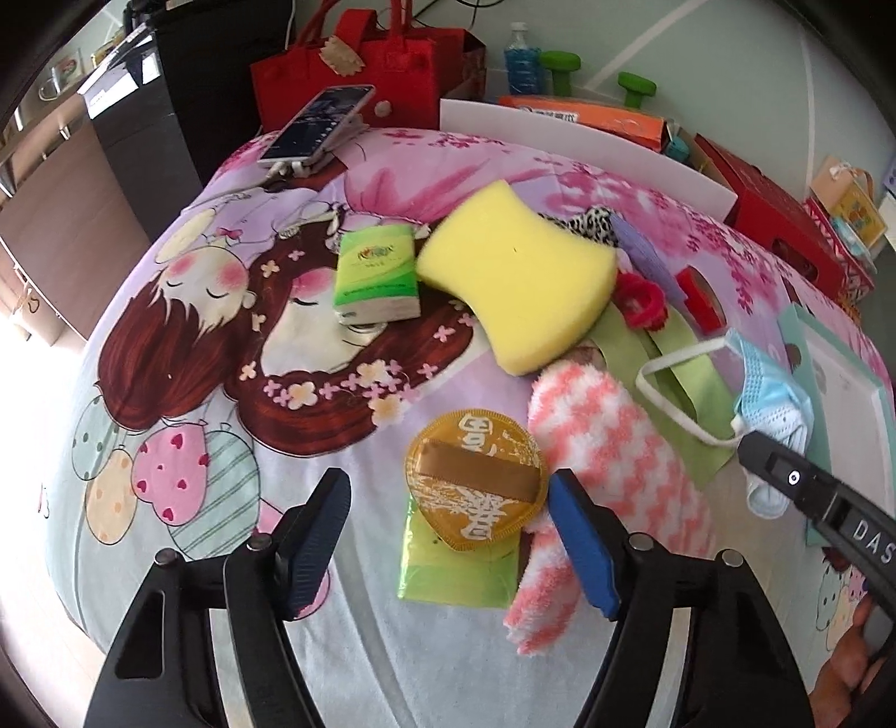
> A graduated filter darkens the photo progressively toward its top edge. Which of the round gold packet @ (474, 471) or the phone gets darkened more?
The phone
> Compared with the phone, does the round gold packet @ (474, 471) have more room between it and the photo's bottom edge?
No
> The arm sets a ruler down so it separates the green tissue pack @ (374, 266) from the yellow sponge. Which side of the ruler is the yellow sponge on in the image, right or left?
Right
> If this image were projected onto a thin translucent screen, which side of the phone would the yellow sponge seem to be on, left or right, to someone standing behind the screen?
Left
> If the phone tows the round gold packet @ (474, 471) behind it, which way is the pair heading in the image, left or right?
Left
